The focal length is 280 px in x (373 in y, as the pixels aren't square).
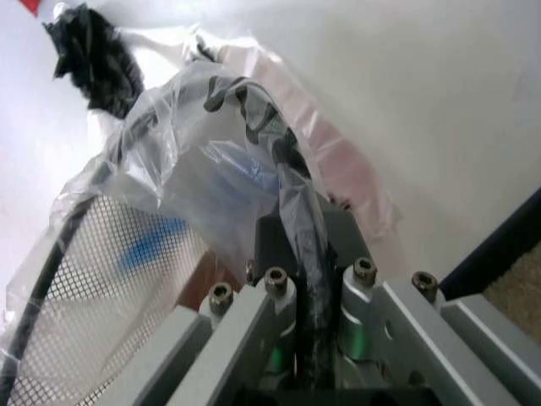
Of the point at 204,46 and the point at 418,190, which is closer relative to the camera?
the point at 204,46

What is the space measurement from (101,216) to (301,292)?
15.5cm

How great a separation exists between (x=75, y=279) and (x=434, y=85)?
405 millimetres

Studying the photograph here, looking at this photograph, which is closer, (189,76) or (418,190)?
(189,76)

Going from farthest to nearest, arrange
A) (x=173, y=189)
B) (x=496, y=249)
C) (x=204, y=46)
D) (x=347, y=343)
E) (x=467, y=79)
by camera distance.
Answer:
(x=496, y=249) → (x=467, y=79) → (x=204, y=46) → (x=173, y=189) → (x=347, y=343)

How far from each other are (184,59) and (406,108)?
281 mm

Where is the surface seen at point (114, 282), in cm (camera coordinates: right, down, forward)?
(-10.9, 4.2, 19.4)

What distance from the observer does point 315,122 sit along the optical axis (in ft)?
0.953

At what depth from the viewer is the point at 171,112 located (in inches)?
5.97

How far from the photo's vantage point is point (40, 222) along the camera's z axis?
463 millimetres

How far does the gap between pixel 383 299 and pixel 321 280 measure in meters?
0.022

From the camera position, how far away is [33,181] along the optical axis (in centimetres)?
44.1

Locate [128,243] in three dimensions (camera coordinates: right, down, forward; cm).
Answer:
(-9.8, 2.0, 19.3)

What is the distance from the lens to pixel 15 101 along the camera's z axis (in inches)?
15.91

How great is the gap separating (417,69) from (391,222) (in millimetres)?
152

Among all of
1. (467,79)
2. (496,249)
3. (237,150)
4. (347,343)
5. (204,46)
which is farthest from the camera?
(496,249)

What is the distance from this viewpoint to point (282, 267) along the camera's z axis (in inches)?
3.93

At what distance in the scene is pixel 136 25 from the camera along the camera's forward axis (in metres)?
0.356

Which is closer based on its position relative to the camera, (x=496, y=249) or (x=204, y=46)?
(x=204, y=46)

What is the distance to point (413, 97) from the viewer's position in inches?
13.79

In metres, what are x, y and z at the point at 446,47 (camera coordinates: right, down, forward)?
(0.218, -0.143, 0.331)

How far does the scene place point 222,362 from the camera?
0.201ft

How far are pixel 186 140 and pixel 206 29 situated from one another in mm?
250
